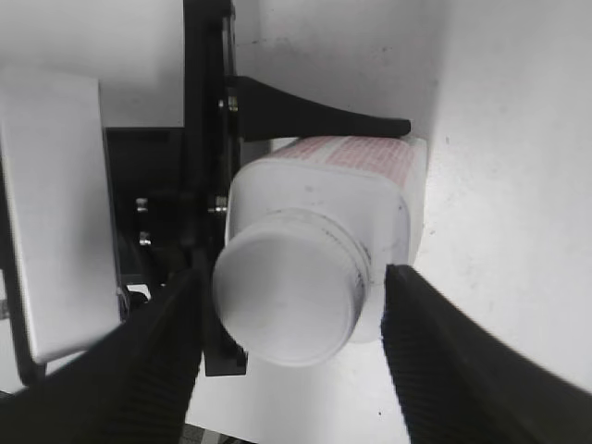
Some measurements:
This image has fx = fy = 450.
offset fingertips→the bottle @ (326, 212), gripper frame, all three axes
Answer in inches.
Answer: It's 0.3 inches right, 0.9 inches up and 0.3 inches forward.
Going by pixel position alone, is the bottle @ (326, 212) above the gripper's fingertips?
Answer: Yes.
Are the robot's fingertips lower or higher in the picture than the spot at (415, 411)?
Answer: The robot's fingertips are higher in the picture.
